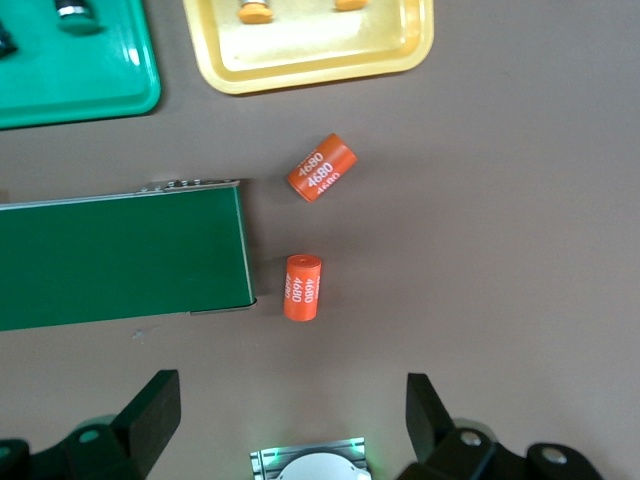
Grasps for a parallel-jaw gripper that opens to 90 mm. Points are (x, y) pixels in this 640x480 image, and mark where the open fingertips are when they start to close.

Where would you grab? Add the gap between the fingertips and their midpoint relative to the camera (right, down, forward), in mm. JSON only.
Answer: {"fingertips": [[303, 147], [338, 185]], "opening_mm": 65, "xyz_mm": [-2, -95, 490]}

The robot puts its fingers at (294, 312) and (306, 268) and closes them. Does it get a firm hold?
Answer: No

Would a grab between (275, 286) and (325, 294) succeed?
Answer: Yes

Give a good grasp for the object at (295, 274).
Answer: [[278, 283], [324, 285]]

